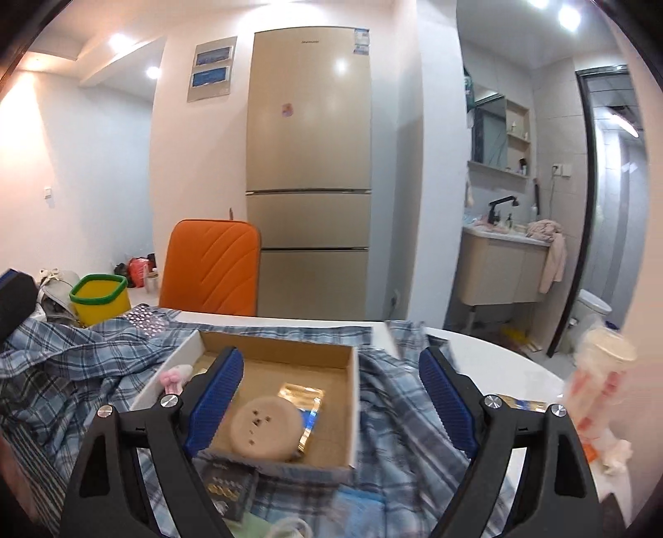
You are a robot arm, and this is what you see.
Give the depth of the white table near column 510, row 373 relative to the camera. Use centimetres. 31.8
quick q: the shallow cardboard box near column 352, row 397 under 60 cm from the cam? Reply YES or NO. YES
What's the 3D distance pixel column 244, row 411 to the white table near column 510, row 373? Use centimetres. 39.3
